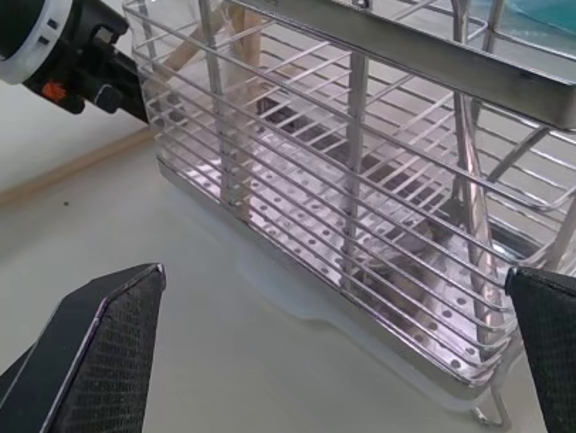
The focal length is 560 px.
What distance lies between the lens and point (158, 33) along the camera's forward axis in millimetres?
255

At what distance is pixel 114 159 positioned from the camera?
34.8 centimetres

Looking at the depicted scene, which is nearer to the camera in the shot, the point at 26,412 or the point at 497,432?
the point at 26,412

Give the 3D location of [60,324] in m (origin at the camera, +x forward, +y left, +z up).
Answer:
(0.070, 0.030, -0.014)

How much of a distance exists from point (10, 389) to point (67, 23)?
263 mm

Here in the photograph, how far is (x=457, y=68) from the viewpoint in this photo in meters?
0.134

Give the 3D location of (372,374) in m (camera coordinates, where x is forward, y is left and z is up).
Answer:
(0.232, -0.035, -0.066)

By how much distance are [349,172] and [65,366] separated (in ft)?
0.475

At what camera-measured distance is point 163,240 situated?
294 millimetres

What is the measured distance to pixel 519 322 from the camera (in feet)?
0.324

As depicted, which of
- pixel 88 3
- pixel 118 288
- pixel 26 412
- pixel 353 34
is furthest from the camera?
pixel 88 3

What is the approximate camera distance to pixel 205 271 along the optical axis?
0.276 meters

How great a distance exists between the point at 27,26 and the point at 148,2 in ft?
0.221

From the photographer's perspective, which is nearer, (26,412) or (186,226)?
(26,412)

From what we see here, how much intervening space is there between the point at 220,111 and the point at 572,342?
204mm

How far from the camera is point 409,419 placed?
21.7 centimetres

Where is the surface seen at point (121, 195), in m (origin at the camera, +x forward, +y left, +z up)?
(0.322, 0.097, 0.012)

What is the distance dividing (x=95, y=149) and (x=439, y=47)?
0.273 metres

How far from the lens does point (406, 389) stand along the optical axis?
0.227 m

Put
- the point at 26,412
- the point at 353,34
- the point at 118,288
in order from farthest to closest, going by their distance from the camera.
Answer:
the point at 353,34, the point at 118,288, the point at 26,412

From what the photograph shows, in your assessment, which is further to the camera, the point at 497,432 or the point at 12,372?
the point at 497,432

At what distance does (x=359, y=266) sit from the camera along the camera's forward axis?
227mm

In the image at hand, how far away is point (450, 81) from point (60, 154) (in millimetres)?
285
